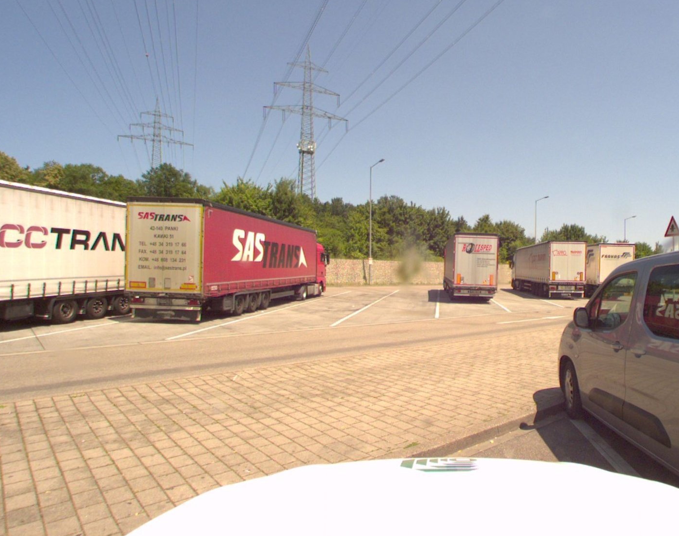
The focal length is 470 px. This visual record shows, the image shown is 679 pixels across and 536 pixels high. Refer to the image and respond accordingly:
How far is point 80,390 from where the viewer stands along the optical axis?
253 inches

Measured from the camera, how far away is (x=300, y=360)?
891cm

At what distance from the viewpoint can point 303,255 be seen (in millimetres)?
26780

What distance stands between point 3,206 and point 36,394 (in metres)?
9.33

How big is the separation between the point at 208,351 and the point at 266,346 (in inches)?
47.5

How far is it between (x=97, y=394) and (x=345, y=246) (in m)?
45.5

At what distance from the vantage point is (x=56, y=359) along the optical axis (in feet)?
34.5

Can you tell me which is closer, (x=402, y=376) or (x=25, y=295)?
(x=402, y=376)

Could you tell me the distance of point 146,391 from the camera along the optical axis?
20.9ft

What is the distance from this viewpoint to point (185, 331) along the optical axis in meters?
14.9

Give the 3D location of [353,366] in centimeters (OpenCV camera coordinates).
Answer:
(27, 155, 753)

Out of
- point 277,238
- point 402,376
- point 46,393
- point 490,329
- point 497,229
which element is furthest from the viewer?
point 497,229

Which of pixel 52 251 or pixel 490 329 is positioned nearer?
pixel 490 329

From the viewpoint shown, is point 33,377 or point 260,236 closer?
point 33,377

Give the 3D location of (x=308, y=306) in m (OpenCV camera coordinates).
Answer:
(-1.29, 1.86, 23.53)

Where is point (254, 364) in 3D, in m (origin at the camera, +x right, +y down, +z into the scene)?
(-1.41, 1.71, 8.78)

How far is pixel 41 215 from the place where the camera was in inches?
618

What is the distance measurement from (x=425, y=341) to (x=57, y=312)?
11.6 m

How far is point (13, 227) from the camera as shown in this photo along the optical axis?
48.6ft

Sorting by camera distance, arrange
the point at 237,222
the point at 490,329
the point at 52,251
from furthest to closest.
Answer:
the point at 237,222
the point at 52,251
the point at 490,329

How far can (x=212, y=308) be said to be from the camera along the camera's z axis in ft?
59.1

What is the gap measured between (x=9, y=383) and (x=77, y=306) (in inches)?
393

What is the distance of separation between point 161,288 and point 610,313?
584 inches
